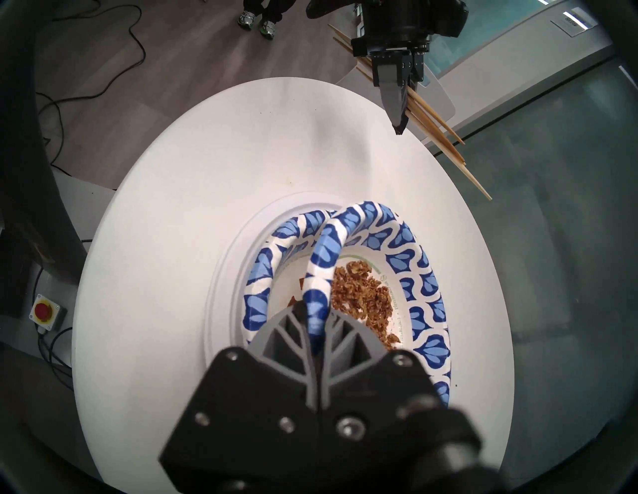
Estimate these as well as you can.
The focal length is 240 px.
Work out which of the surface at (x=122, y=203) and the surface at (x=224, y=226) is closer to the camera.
The surface at (x=122, y=203).
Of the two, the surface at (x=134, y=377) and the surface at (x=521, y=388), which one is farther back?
The surface at (x=521, y=388).
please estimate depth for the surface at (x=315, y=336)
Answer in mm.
Around 108 millimetres.
